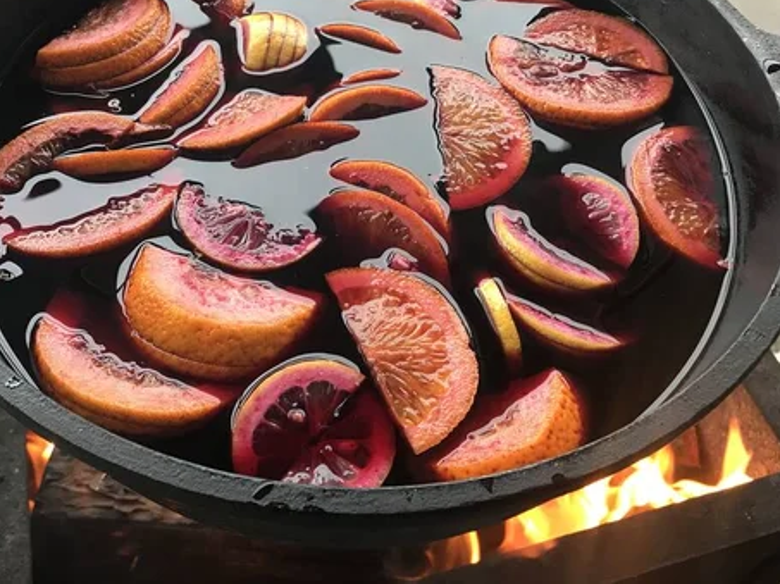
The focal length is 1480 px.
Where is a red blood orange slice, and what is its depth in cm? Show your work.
Pixel: (116, 383)
Edges: (31, 343), (205, 422)
Apparent span = sqrt((205 - 31)^2 + (422 - 343)^2) = 191 px
Actual span: about 7.2 cm
Depth = focal length * actual span / apparent span = 1480 * 7.2 / 191 = 55.8 cm
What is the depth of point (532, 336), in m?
0.586
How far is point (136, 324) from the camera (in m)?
0.577
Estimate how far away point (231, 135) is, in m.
0.637
